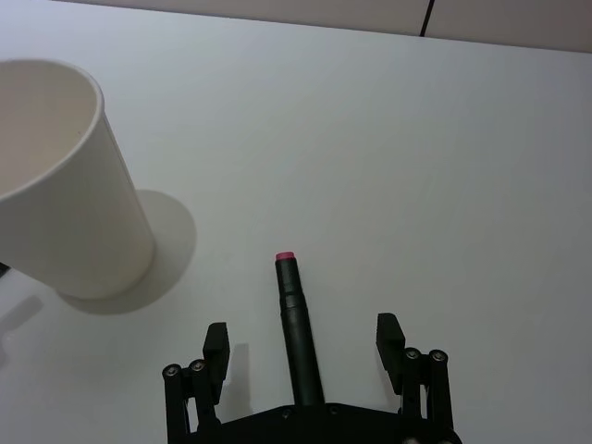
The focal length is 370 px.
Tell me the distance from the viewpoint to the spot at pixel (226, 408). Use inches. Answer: 8.0 in
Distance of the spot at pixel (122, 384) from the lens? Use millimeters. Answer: 210 mm
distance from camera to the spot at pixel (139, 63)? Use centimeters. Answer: 36.1 cm
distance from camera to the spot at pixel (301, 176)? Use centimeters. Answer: 27.9 cm
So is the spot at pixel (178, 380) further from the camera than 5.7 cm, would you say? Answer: Yes
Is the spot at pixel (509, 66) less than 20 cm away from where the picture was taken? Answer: No
